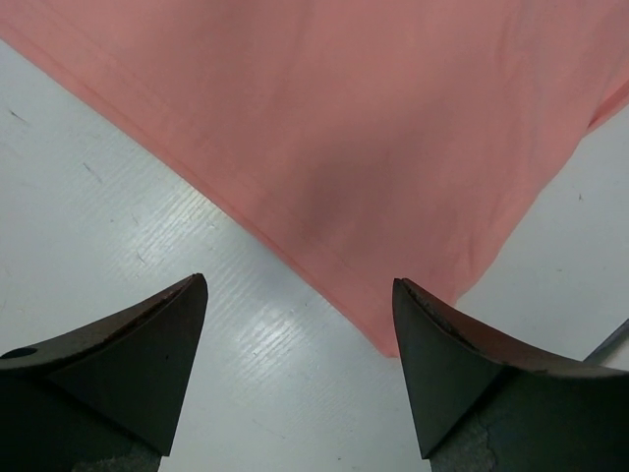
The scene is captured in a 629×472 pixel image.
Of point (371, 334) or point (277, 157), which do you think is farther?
point (371, 334)

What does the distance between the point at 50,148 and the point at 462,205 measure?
29.1cm

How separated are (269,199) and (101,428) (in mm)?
205

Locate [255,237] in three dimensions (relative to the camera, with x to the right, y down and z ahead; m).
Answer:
(-0.041, -0.001, 0.276)

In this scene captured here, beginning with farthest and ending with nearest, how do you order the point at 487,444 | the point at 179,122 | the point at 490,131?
the point at 490,131 → the point at 179,122 → the point at 487,444

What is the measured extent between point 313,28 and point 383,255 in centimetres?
16.5

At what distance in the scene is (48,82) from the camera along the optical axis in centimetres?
24.9

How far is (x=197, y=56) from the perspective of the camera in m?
0.252

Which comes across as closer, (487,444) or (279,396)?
(487,444)

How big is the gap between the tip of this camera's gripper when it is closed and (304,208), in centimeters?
13.2

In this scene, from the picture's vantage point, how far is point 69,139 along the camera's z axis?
25.5cm

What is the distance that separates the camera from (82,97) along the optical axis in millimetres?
252

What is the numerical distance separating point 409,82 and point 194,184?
16.6 centimetres

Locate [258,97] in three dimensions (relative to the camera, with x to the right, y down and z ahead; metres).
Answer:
(-0.037, -0.095, 0.260)

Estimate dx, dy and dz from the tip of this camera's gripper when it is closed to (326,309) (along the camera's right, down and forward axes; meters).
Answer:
(0.016, 0.035, 0.139)

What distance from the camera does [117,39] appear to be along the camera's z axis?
0.814 ft

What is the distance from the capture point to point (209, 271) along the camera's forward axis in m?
0.276

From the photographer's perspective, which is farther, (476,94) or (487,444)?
(476,94)

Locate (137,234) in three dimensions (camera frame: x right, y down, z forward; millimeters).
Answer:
(-123, -3, 268)

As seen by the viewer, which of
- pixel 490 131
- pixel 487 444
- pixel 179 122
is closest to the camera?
pixel 487 444

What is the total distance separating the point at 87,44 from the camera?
0.248 m

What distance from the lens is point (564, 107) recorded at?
0.284 m

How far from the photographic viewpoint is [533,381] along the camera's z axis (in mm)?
55

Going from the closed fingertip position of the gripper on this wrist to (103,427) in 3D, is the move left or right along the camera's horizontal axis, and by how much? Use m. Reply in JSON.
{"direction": "left", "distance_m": 0.037}

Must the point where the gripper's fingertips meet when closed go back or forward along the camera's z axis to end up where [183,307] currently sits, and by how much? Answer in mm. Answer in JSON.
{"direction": "back", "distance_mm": 26}

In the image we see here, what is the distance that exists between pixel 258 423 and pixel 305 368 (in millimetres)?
57
